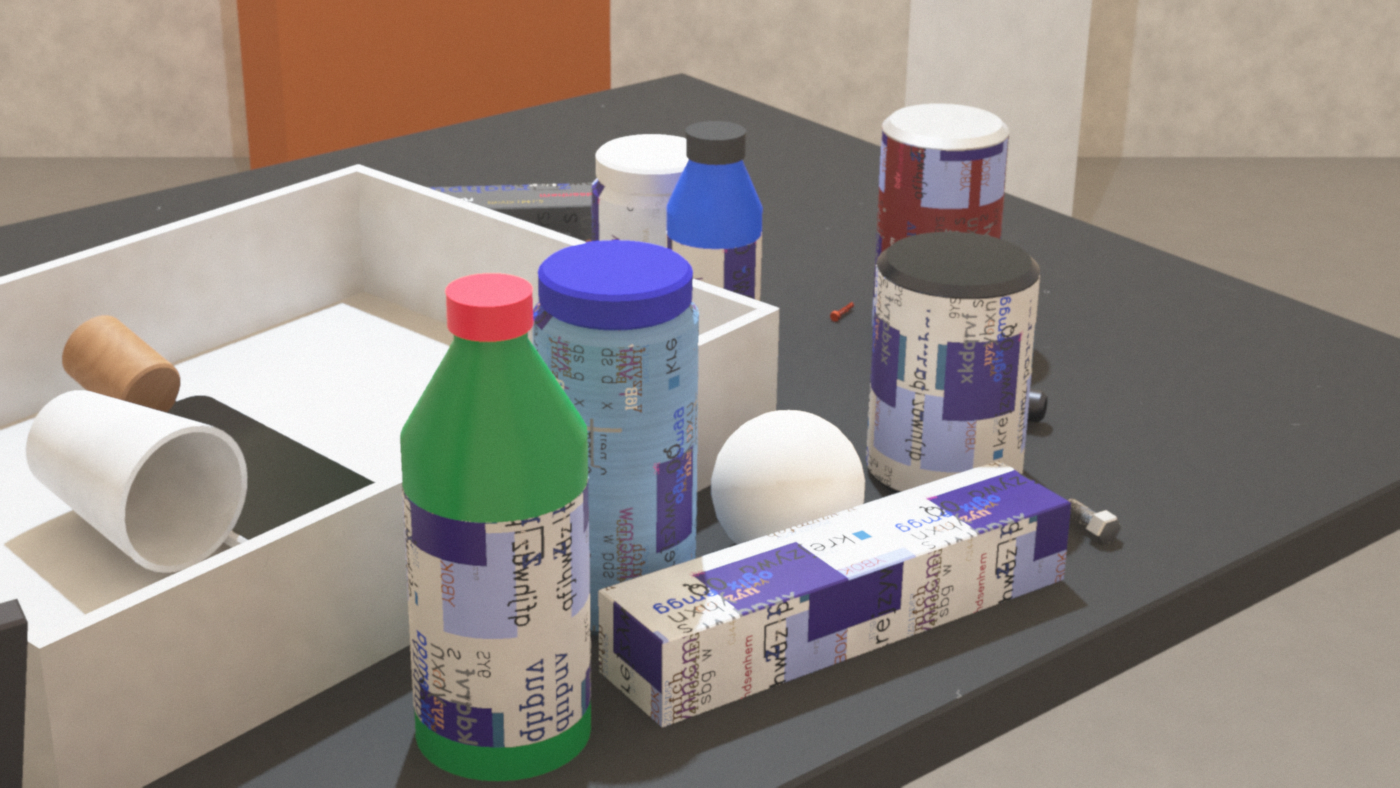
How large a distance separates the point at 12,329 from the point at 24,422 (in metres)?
0.048

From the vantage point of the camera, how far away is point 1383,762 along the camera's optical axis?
241.9 centimetres

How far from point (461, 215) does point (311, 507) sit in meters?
0.228

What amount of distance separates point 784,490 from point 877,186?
0.520 meters

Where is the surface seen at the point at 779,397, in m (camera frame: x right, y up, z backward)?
(0.041, -0.002, -1.076)

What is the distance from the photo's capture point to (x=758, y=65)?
423.5cm

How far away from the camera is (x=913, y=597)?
86.1cm

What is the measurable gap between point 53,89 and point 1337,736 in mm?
2864

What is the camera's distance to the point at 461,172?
4.528ft

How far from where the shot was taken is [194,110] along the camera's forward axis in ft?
13.886

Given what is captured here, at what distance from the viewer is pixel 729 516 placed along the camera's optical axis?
0.898 meters

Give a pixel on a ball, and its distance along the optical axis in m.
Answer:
(784, 475), 0.883 m

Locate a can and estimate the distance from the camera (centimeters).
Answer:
(950, 357), 93.7 centimeters

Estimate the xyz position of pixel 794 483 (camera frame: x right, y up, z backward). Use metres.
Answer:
(0.040, -0.038, -0.883)

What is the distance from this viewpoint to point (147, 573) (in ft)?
2.960

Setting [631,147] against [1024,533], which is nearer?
[1024,533]

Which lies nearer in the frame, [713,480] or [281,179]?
[713,480]

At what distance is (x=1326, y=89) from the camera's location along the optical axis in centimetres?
430.1

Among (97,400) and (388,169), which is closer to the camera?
(97,400)
